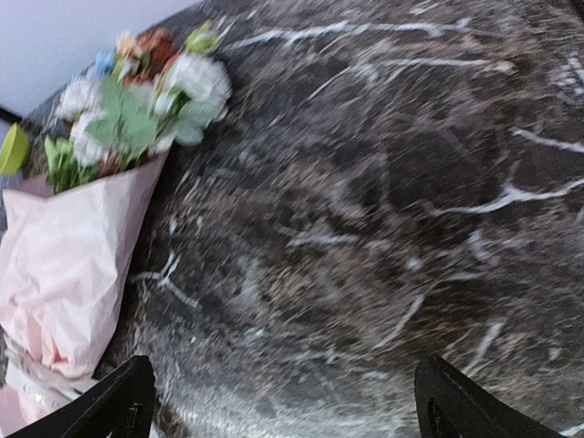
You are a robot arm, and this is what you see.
> In the wrist image, what vertical offset does the flowers at (137, 109) have from the end effector's pointing axis?
Should be 6.9 centimetres up.
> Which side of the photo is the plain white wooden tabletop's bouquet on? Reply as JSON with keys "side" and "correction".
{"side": "left", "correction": "The surface is not plain white wood; it is dark with pale, marble-like veins."}
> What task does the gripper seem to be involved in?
Possibly handling a bouquet
> Side offset from my fingertips to the flowers at (137, 109)?
Should be 13.1 centimetres to the left.
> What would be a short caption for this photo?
Wrapped bouquet on dark marble-look surface
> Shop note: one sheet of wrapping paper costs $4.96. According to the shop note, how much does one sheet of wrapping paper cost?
$4.96
